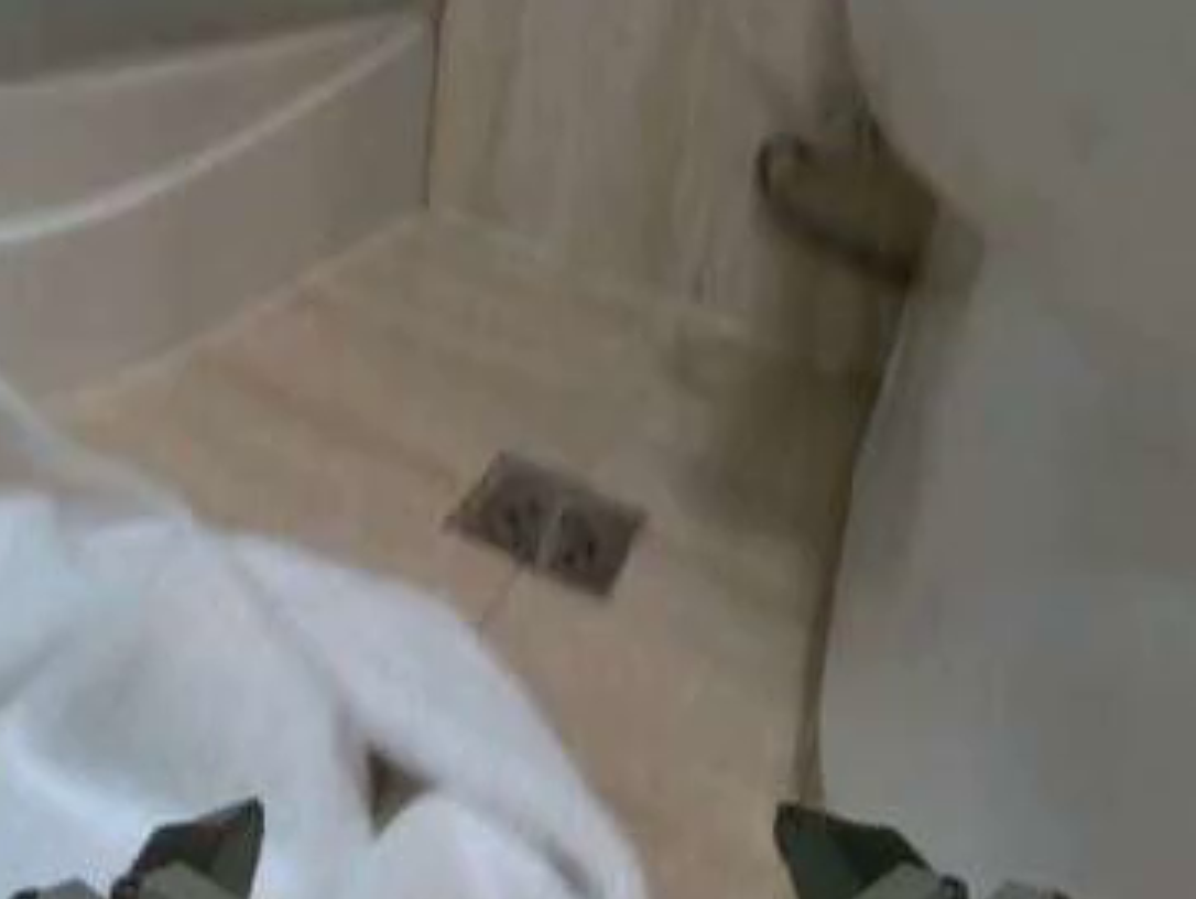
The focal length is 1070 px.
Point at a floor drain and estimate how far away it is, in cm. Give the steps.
Location: (526, 510)
Endpoints: (474, 486), (626, 559)
Size in the image = sqrt((626 - 474)^2 + (559 - 486)^2) = 169 px
True size ≈ 10.3 cm
Distance = focal length * true size / size in the image = 1070 * 10.3 / 169 = 65.2 cm
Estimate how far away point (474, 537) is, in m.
0.647
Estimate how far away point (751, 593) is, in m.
0.654
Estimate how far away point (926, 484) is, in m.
0.398
